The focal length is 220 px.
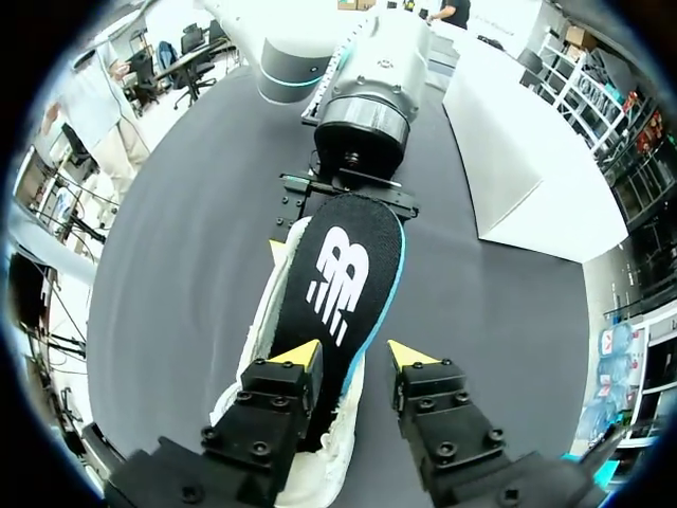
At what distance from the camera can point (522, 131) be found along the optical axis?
16.2 cm

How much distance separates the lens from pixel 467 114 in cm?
29.1

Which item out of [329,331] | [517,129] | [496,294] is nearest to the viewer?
[329,331]

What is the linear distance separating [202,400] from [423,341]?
0.266 metres

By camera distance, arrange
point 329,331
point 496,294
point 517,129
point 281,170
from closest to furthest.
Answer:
1. point 329,331
2. point 517,129
3. point 496,294
4. point 281,170

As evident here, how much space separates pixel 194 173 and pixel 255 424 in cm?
38.9

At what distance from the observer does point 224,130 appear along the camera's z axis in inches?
12.79

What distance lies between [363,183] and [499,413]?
31.7cm

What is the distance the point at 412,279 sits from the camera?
244 mm

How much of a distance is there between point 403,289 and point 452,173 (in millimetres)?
211

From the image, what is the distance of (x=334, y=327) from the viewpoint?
0.114 m

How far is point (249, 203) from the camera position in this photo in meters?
0.266

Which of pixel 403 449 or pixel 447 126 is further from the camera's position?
pixel 447 126

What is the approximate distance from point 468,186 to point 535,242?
0.455ft

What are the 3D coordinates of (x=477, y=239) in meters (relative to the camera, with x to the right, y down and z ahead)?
(0.168, -0.028, 0.270)

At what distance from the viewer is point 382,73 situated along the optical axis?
6.11 inches

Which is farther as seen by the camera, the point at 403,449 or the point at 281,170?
the point at 281,170

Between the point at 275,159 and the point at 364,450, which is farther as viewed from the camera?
the point at 275,159

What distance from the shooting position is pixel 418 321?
228 mm

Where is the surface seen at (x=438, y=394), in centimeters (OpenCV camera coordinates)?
(3.2, 5.1, 7.0)

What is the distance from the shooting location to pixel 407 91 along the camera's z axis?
0.164 metres

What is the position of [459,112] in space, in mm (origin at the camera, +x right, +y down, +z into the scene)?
(199, -280, 319)

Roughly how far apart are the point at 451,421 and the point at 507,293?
25.8 centimetres
